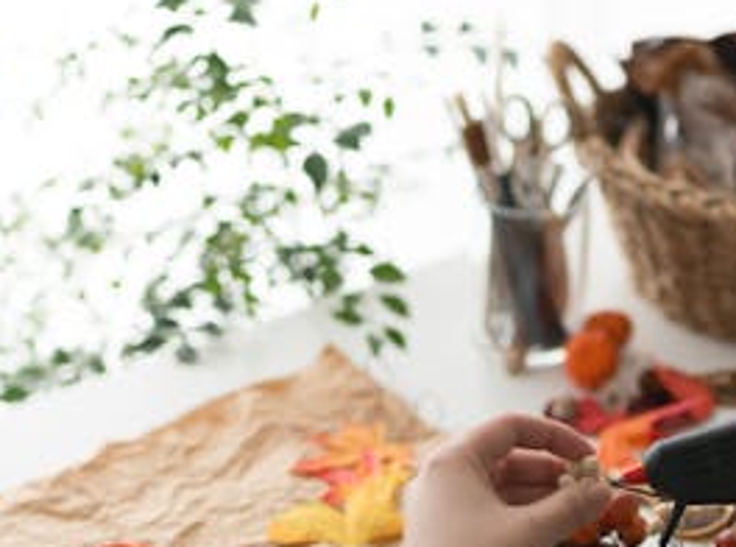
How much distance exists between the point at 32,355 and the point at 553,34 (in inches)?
33.4

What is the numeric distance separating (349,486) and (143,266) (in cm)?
78

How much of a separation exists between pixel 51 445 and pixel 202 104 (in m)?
0.32

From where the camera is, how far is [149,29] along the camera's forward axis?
5.75ft

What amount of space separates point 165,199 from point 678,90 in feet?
2.20

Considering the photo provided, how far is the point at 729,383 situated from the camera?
4.08 feet

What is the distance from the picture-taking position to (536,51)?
2.21 m

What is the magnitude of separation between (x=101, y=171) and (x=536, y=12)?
687 mm

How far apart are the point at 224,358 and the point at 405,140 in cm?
85

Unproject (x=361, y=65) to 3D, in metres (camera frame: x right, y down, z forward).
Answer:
(-0.01, -0.22, 1.99)

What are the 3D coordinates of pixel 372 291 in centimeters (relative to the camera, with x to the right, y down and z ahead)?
(0, 1, 138)

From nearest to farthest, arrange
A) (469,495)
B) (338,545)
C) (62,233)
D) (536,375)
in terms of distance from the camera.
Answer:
(469,495) < (338,545) < (536,375) < (62,233)

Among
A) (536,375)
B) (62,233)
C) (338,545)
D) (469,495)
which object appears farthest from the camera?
(62,233)

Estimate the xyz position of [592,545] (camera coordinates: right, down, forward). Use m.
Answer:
(0.12, 0.15, 1.01)

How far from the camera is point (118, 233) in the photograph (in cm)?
168

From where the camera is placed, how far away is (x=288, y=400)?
4.04 feet

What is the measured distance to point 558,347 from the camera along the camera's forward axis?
1.29 m

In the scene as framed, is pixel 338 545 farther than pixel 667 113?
No

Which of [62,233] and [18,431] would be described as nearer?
[18,431]

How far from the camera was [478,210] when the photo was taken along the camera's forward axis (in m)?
2.15

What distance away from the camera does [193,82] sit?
1.50 m

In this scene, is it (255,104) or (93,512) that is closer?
(93,512)

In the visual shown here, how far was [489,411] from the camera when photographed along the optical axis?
124cm
